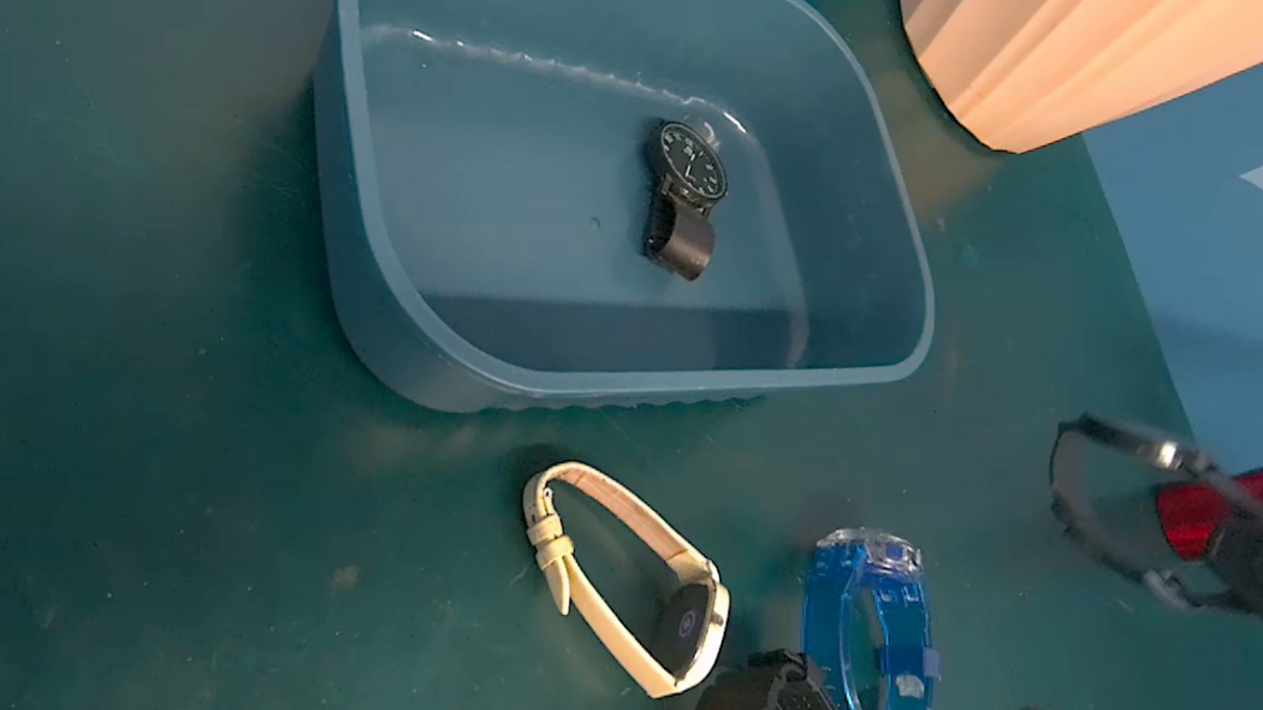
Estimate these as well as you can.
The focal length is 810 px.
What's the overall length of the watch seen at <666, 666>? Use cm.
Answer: approximately 7.7 centimeters
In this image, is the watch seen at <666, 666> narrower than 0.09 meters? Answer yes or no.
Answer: yes
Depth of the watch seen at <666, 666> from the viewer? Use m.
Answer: approximately 0.259 meters
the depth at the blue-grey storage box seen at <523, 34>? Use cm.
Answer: approximately 32.1 centimeters
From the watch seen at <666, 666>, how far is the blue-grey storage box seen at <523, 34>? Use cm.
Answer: approximately 22.0 centimeters
